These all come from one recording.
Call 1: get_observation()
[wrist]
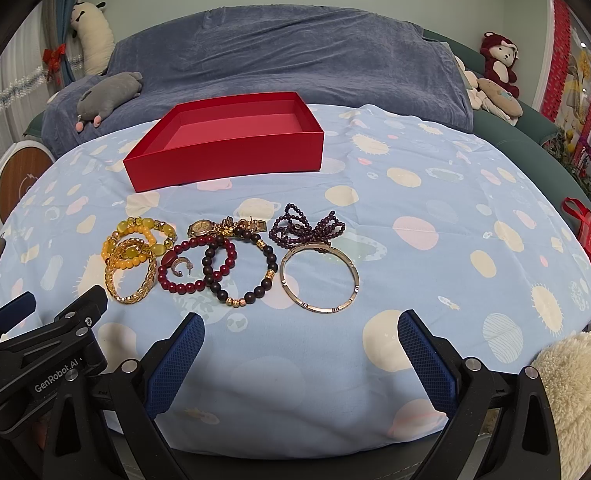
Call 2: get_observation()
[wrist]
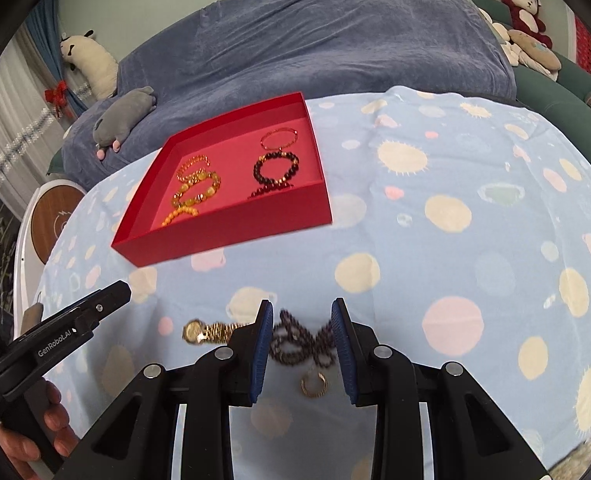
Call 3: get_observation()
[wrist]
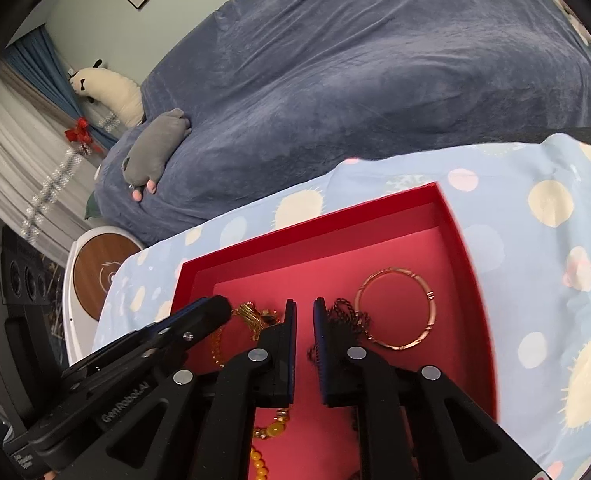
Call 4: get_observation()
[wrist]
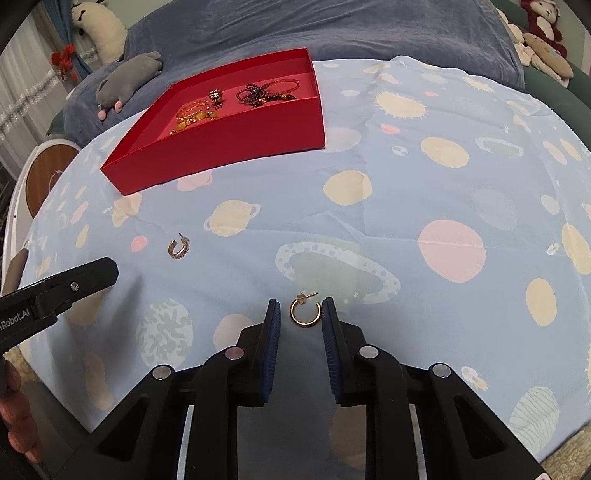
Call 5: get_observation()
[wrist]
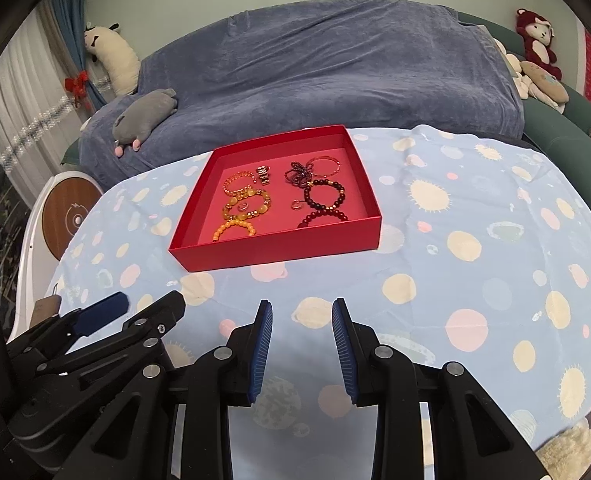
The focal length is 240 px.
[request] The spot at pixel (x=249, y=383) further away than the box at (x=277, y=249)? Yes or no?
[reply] No.
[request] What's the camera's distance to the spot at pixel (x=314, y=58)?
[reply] 93.8 centimetres.
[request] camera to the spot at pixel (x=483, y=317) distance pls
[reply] 17.7 centimetres.
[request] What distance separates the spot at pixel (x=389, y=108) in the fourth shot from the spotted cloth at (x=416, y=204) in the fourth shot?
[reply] 14.6 centimetres.
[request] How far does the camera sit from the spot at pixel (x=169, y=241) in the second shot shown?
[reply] 21.5 centimetres.
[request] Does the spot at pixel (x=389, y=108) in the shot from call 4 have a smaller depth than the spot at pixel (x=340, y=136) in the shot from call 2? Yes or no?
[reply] Yes.
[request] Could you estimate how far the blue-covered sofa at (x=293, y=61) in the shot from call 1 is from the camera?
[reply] 99.2 centimetres.
